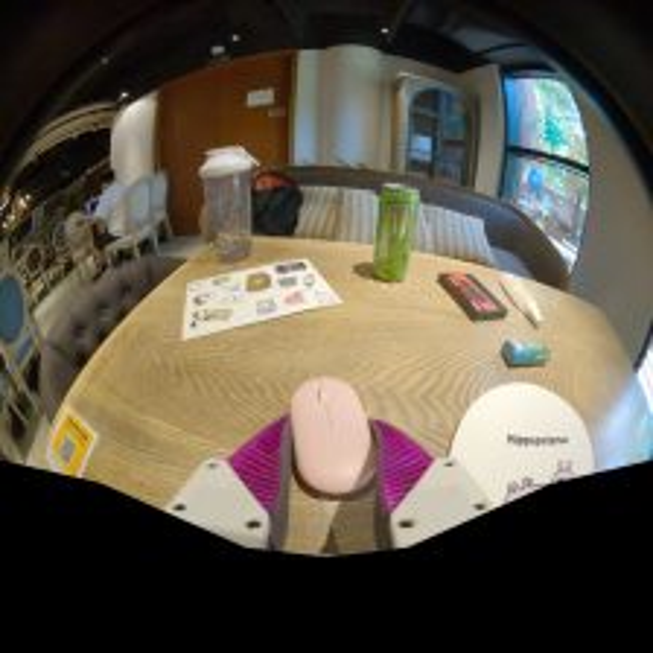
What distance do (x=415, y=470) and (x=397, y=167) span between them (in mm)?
2695

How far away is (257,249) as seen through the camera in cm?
49.1

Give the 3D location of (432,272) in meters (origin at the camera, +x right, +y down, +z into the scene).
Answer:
(0.194, -0.098, 0.433)

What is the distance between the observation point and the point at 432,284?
15.64 inches

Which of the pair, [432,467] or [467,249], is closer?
[432,467]

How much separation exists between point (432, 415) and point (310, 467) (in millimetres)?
136

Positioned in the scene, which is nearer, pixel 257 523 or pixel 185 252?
pixel 257 523

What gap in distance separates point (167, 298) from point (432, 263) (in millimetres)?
485

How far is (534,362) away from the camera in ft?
0.81

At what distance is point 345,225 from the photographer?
1.07 metres

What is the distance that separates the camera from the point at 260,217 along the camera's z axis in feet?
3.69

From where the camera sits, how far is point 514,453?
0.534 ft

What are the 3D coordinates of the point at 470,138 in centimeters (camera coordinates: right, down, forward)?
(150.3, -195.8, 175.2)

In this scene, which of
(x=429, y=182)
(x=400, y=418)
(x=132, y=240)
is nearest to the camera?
(x=400, y=418)

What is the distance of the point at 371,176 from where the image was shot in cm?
128.5

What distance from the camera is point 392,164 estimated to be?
2.27 meters

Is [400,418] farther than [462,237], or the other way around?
[462,237]

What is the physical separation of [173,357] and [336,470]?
0.23m

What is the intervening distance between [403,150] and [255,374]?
8.383 feet

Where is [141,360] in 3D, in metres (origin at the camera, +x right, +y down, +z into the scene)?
(-0.226, 0.042, 0.247)

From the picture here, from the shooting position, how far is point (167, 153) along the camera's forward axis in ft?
7.65

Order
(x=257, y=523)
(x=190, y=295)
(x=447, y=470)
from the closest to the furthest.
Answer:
(x=257, y=523) < (x=447, y=470) < (x=190, y=295)

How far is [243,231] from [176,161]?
344.0 cm
